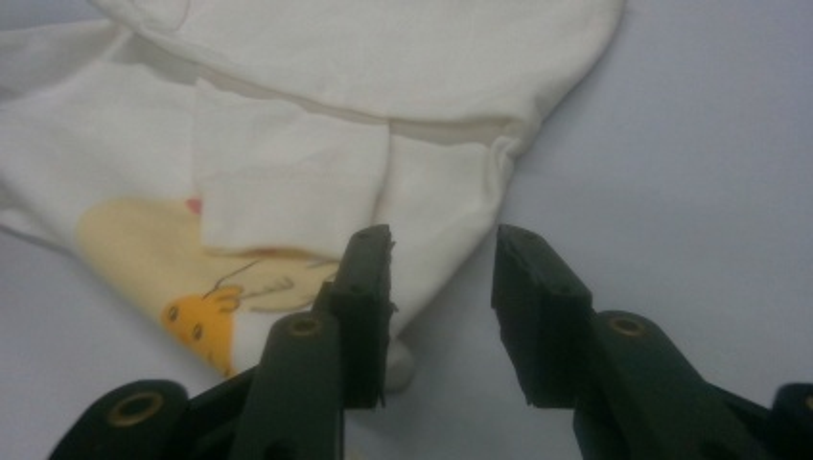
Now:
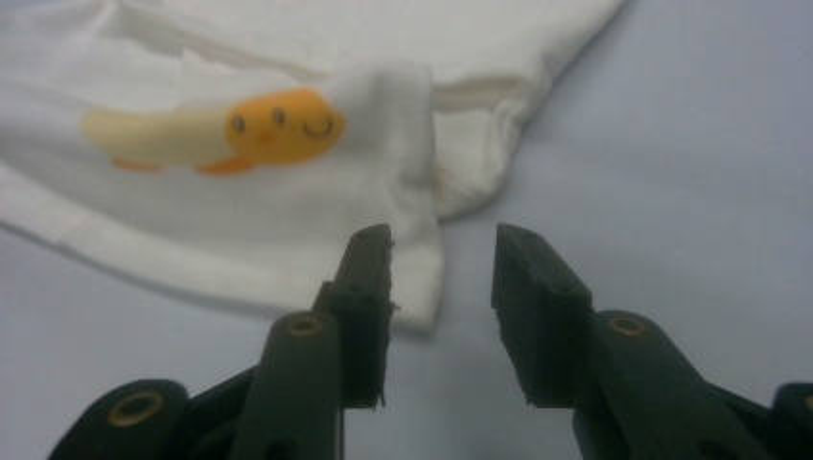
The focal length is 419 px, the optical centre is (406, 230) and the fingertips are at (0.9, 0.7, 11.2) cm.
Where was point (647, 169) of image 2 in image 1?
[629, 199]
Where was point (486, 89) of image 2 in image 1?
[483, 125]
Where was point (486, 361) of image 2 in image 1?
[485, 361]
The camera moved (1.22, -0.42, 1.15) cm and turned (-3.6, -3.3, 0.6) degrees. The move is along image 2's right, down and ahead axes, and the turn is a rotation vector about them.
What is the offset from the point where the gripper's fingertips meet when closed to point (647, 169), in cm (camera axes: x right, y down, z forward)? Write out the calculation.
In image 1: (629, 199)
Lens distortion: small
Corrected for the turn = (629, 199) rotated by (3.6, 3.3, -0.6) degrees = (662, 168)
Parallax in x = 662 - 647 = 15 px
Pixels from centre = 662 - 406 = 256 px
Depth = (focal length * move right - pixels from centre * move ahead) / parallax = (419 * 1.22 - 256 * 1.15) / 15 = (511.18 - 294.4) / 15 = 216.78 / 15 = 14.5 cm
Right of the camera = (x - centre x) * depth / focal length = (647 - 406) * 14.5 / 419 = 8.3 cm
Down from the camera = (y - centre y) * depth / focal length = (169 - 230) * 14.5 / 419 = -2.1 cm
Offset = (right, down, depth) - fingertips = (8.3, -2.1, 14.5) - (0.9, 0.7, 11.2) = (7.4, -2.8, 3.3) cm
Would closing now pinch that exact spot? no
